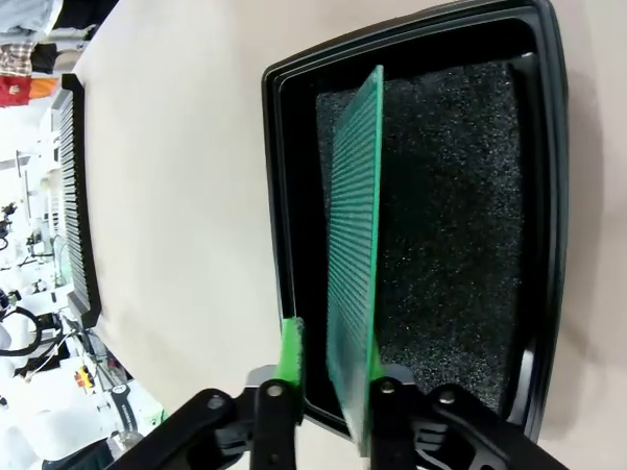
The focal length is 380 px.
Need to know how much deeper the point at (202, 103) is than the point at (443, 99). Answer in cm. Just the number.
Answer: 14.2
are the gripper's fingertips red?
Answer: No, they're green
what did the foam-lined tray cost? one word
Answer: Unknown
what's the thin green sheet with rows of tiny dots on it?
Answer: A circuit board, looks like perfboard
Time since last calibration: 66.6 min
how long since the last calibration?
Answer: 66.6 min
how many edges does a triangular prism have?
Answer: 9 edges
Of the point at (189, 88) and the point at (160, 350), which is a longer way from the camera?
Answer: point at (160, 350)
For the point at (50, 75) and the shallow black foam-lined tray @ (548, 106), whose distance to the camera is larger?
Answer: point at (50, 75)
